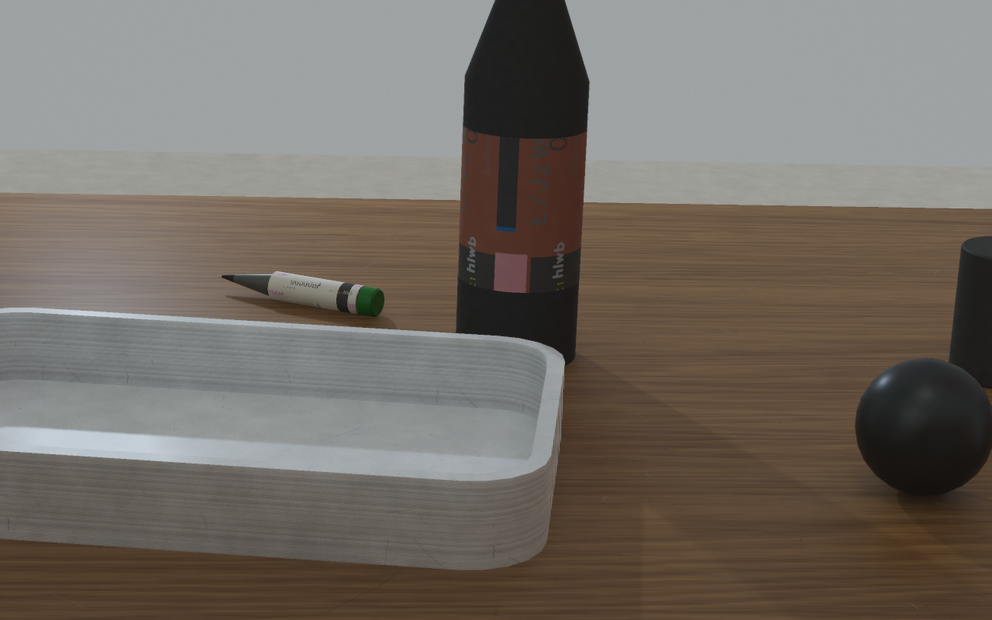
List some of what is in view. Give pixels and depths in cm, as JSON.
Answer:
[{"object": "ball", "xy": [924, 426], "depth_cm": 78.3}]

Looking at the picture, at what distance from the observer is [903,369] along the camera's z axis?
80.0 centimetres

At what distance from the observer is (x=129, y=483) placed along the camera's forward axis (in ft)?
2.376

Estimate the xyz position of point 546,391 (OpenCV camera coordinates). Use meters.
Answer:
(0.021, 0.034, 0.813)

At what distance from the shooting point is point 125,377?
0.898m

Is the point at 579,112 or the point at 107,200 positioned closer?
the point at 579,112

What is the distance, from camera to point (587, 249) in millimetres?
1178

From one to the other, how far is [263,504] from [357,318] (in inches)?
12.20

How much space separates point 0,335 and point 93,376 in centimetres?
4.5

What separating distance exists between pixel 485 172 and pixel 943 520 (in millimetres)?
275

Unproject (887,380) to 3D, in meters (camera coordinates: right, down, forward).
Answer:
(0.160, 0.029, 0.799)

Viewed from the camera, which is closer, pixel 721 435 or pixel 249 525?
pixel 249 525

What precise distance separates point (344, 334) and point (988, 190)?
4817 millimetres

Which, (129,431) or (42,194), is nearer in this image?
(129,431)

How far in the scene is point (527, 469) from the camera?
0.727 m

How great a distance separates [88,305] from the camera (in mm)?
1027

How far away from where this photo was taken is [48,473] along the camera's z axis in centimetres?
72.6

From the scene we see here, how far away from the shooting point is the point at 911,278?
3.751 feet
